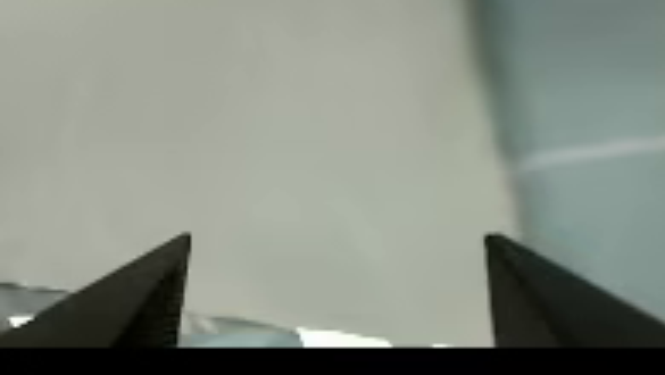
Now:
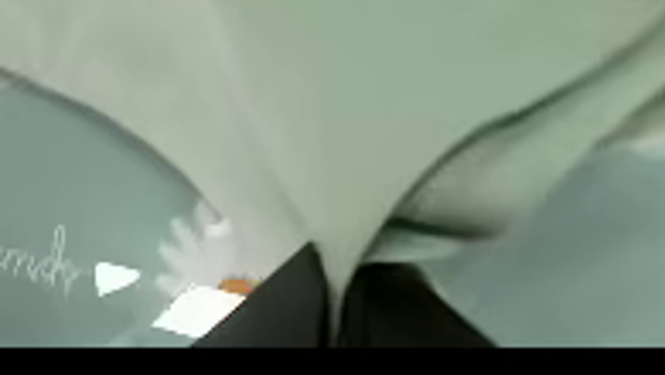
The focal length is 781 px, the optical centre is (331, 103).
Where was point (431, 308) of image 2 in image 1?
on the gripper
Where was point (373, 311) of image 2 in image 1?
on the gripper
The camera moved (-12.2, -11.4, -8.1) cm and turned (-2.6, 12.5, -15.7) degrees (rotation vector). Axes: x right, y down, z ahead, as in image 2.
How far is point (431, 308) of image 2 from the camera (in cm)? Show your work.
In image 1: it moves with the camera, so can't triangulate
Depth by eye: about 14.8 cm
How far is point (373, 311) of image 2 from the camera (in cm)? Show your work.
In image 1: it moves with the camera, so can't triangulate
Depth by eye: about 14.6 cm
